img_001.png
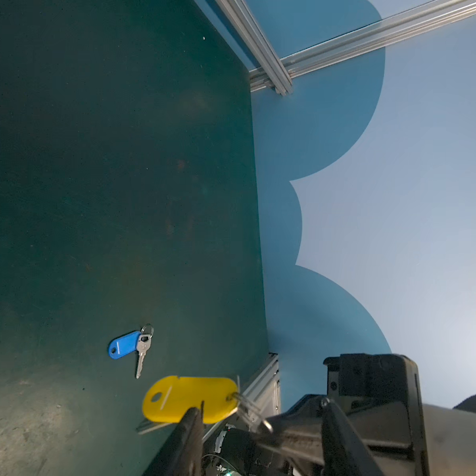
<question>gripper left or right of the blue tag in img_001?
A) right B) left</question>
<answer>A</answer>
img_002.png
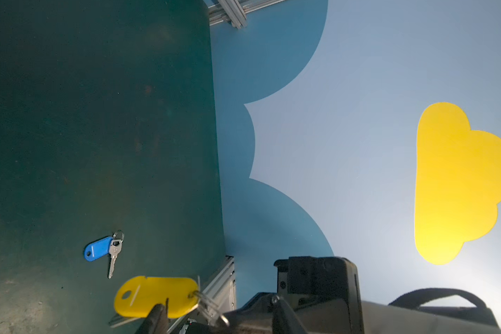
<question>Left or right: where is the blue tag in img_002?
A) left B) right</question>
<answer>A</answer>
